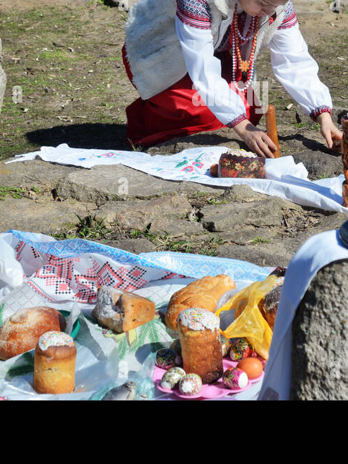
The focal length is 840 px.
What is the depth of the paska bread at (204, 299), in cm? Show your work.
Edge pixels: (164, 318), (235, 284)
Actual size: about 31.3 cm
Size in the image = sqrt((235 - 164)^2 + (318 - 284)^2) = 79 px
Depth = focal length * actual size / size in the image = 840 * 31.3 / 79 = 332.8 cm
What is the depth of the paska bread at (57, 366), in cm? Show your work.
Edge pixels: (56, 330), (53, 394)
Actual size: about 22.2 cm
Size in the image = sqrt((56 - 53)^2 + (394 - 330)^2) = 64 px
Depth = focal length * actual size / size in the image = 840 * 22.2 / 64 = 291.4 cm
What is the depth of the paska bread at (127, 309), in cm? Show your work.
Edge pixels: (96, 301), (154, 318)
Actual size: about 23.7 cm
Size in the image = sqrt((154 - 96)^2 + (318 - 301)^2) = 60 px
Depth = focal length * actual size / size in the image = 840 * 23.7 / 60 = 331.8 cm
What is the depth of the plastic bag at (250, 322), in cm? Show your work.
Edge pixels: (267, 276), (267, 359)
Actual size: about 30.7 cm
Size in the image = 359 - 276 = 83 px
Depth = focal length * actual size / size in the image = 840 * 30.7 / 83 = 310.7 cm
